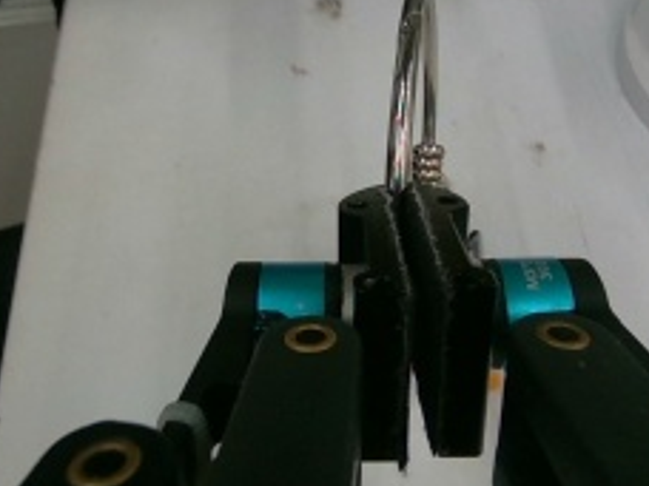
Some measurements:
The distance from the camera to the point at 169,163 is 32.0 cm.
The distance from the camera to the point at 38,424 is 25.9 cm.
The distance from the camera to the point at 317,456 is 5.3 cm.
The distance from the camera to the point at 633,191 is 28.1 cm.
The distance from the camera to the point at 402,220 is 12.2 cm.
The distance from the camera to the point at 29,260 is 30.0 cm.
